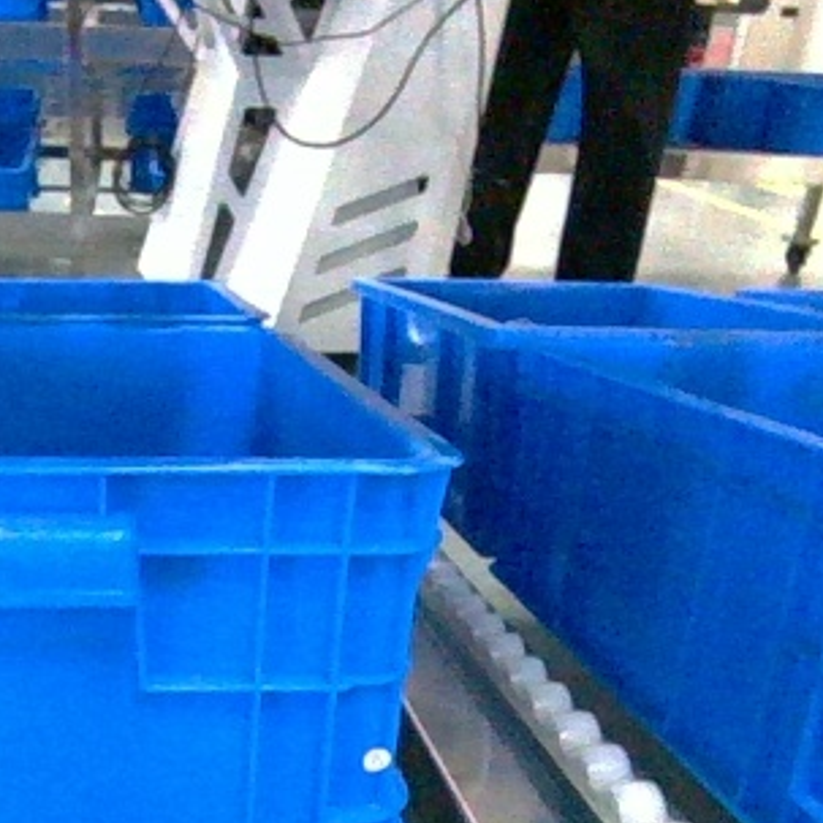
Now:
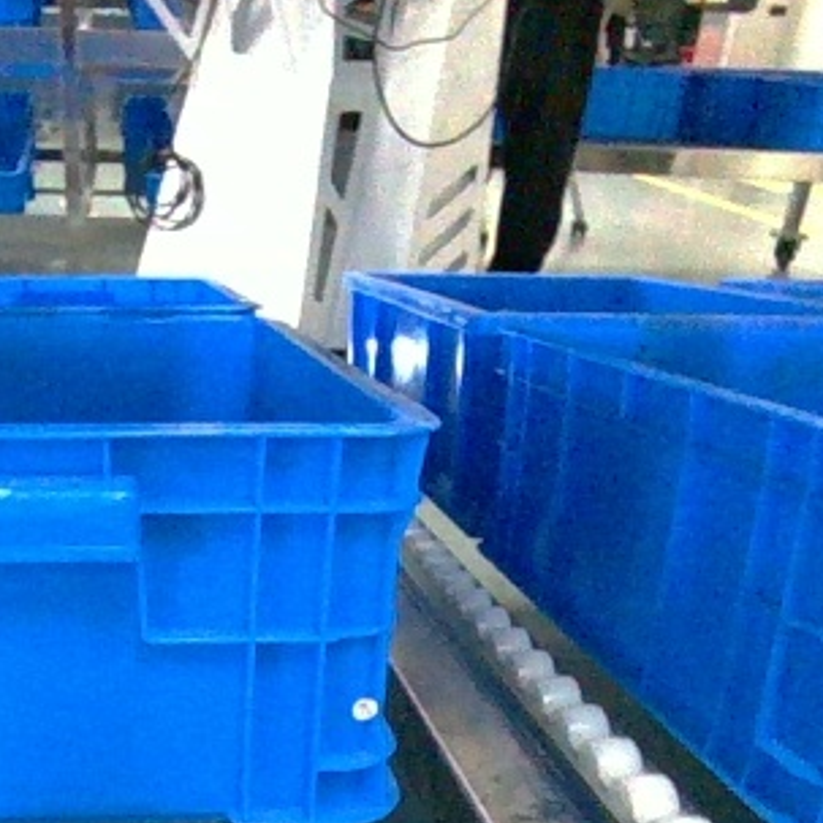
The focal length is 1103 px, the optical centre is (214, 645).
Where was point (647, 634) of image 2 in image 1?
[672, 671]
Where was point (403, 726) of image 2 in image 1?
[417, 778]
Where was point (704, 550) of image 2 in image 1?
[736, 587]
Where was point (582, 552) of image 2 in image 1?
[601, 581]
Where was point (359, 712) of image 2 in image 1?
[371, 764]
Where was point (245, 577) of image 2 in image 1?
[251, 622]
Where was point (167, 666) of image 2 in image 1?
[166, 716]
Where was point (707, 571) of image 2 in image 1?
[739, 610]
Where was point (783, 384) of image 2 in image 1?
[808, 403]
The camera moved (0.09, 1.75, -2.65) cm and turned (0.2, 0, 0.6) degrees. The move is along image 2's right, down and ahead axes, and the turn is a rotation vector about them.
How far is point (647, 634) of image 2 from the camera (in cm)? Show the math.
In image 1: (672, 671)
Lens distortion: small
Without the rotation = (672, 671) rotated by (-0.2, 0, -0.6) degrees = (672, 670)
Shift in y = 670 − 634 = 36 px
Pixels from centre = 670 − 645 = 25 px
Depth = (focal length × move down − pixels from centre × move ahead) ÷ shift = (1103 × 1.75 − 25 × (-2.65)) ÷ 36 = (1930.25 − (-66.25)) ÷ 36 = 1996.5 ÷ 36 = 55.5 cm
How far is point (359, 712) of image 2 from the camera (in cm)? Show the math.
In image 1: (371, 764)
Lens distortion: small
Without the rotation = (371, 764) rotated by (-0.2, 0, -0.6) degrees = (372, 766)
Shift in y = 766 − 712 = 54 px
Pixels from centre = 766 − 645 = 121 px
Depth = (focal length × move down − pixels from centre × move ahead) ÷ shift = (1103 × 1.75 − 121 × (-2.65)) ÷ 54 = (1930.25 − (-320.65)) ÷ 54 = 2250.9 ÷ 54 = 41.7 cm
